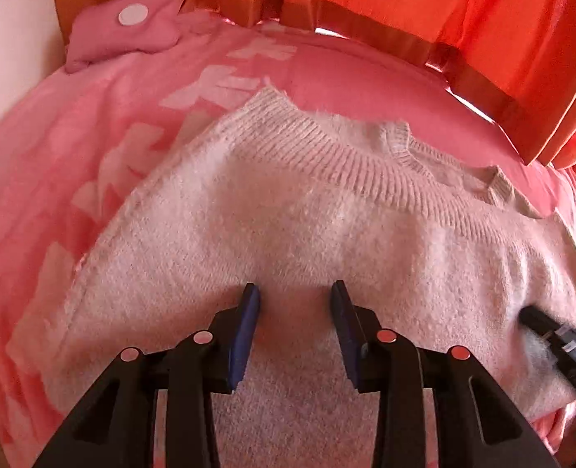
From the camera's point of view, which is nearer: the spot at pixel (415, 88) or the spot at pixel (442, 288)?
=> the spot at pixel (442, 288)
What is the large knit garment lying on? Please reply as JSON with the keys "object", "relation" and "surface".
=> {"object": "knit garment", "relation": "on", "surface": "pinkish-red patterned fabric"}
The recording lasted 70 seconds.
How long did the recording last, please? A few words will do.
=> 70 seconds
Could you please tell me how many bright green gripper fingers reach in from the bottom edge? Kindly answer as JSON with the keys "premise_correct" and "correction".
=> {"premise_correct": false, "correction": "The gripper fingers at the bottom edge are black, not bright green."}
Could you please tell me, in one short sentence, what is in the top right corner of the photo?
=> It is a piece of draped, shiny red-orange fabric.
